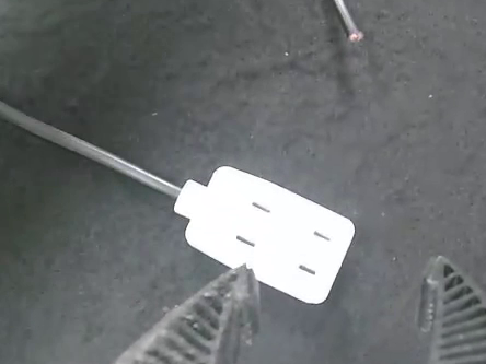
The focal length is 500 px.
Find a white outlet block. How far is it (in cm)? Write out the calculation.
Pixel: (268, 232)
Edge pixels: (181, 192), (339, 266)
Size in pixels = sqrt((339 - 181)**2 + (266 - 192)**2) = 174 px
Physical size ~ 5.7 cm
Distance from the camera = focal length * physical size / size in pixels = 500 * 5.7 / 174 = 16.4 cm
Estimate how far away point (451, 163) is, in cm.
19.4
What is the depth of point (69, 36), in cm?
17.4
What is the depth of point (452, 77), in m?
0.201
